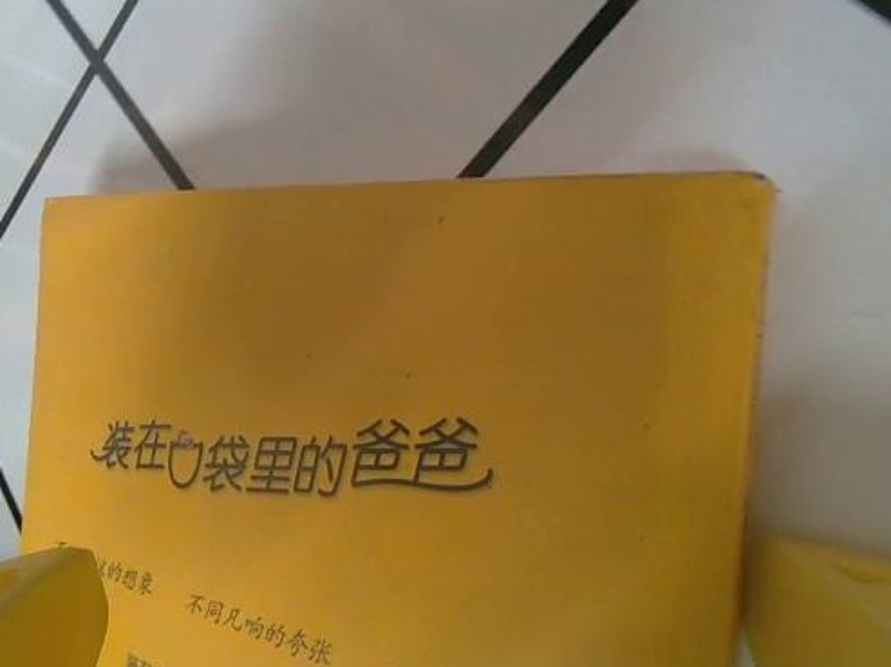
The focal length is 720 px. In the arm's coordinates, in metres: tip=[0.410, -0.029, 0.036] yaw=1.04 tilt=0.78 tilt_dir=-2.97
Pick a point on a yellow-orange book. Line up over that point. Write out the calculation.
Yellow-orange book: pixel (394, 450)
Where the gripper would land: (450, 569)
Offset right in the picture ≈ -0.009 m
Offset up in the picture ≈ 0.017 m
Picture right, in the arm's axes = (cos(yaw), sin(yaw)) = (cos(1.04), sin(1.04)) = (0.506, 0.862)
Picture up, in the arm's axes = (-sin(yaw), cos(yaw)) = (-0.862, 0.506)
Move = offset right × picture right + offset up × picture up = -0.009 × (0.506, 0.862) + 0.017 × (-0.862, 0.506) = (-0.019, 0.001) m
Target = tip + move = (0.410, -0.029) + (-0.019, 0.001) = (0.391, -0.028) m
Distance to move = √((-0.019)² + 0.001²) = 0.019 m
Lined up to begin with (within 0.02 m)? 0.019 < 0.02, so yes
